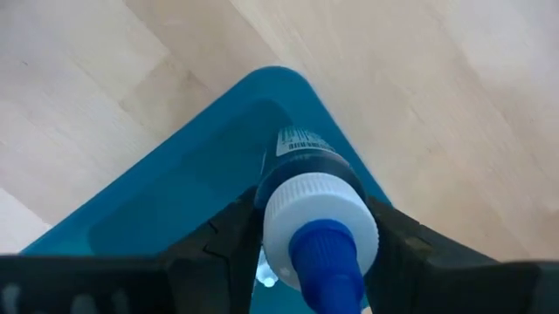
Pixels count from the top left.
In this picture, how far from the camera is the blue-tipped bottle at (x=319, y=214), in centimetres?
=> Around 6.9 cm.
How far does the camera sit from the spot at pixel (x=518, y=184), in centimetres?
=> That's 21.5 cm.
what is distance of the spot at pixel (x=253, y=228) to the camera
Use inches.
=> Roughly 3.4 in from the viewpoint.
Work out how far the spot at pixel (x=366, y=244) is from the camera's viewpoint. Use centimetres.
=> I'd say 7.1 cm.
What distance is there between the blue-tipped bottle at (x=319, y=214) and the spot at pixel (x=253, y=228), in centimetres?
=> Somewhere around 2.7 cm.
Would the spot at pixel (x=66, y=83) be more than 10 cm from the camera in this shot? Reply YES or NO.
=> YES
